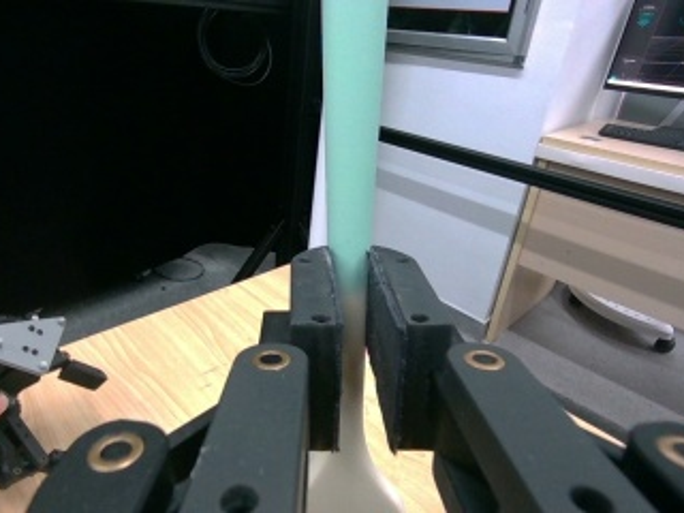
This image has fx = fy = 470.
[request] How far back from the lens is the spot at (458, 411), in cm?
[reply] That's 7 cm.
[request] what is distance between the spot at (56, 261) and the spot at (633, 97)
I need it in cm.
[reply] Estimated: 213 cm.
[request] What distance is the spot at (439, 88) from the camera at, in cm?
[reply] It's 157 cm away.
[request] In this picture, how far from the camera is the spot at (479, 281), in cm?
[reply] About 169 cm from the camera.
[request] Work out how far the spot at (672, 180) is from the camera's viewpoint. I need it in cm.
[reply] It's about 121 cm away.
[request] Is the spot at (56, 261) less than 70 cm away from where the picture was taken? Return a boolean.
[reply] false
